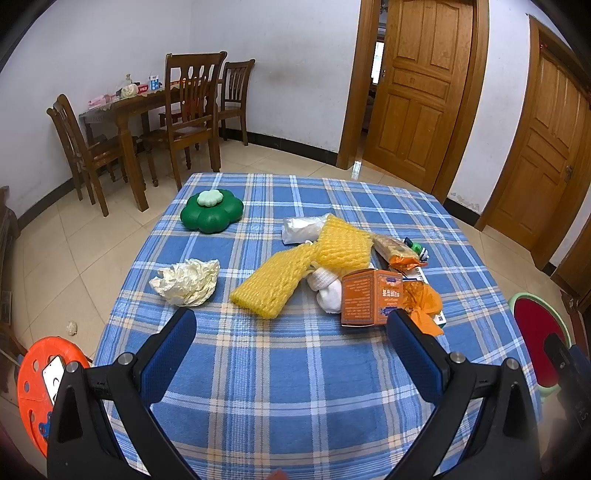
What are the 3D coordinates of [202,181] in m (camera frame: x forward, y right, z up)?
(0.416, -0.180, 0.125)

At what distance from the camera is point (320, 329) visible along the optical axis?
8.41 inches

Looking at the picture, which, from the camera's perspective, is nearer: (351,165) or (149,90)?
(149,90)

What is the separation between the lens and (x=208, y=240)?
29.2cm

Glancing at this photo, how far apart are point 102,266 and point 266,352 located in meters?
1.202

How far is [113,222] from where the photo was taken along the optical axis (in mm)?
1135

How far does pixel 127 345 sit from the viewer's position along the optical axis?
0.170m

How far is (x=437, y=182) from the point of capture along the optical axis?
1.558m

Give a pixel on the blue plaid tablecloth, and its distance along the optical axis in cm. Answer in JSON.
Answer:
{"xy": [281, 388], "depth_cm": 16.7}

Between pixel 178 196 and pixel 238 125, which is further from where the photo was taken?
pixel 238 125

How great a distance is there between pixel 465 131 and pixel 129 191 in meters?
2.558

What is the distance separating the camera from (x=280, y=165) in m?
1.807

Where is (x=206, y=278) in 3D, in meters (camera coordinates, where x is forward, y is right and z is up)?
(0.215, -0.087, -0.034)

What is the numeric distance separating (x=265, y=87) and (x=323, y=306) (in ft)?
7.097

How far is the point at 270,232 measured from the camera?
315mm

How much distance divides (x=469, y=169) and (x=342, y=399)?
1812mm

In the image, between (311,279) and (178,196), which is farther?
(178,196)

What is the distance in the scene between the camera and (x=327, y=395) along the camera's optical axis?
16.3cm
